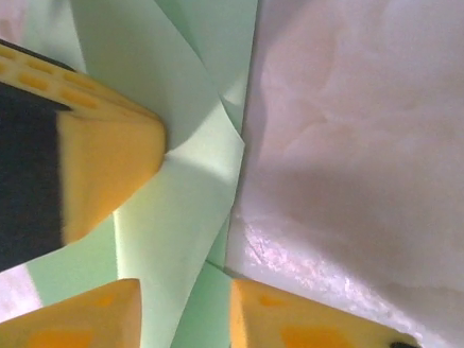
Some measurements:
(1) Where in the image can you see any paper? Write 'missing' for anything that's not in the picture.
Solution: 173,203
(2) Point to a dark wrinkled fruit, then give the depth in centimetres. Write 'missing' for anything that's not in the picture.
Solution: missing
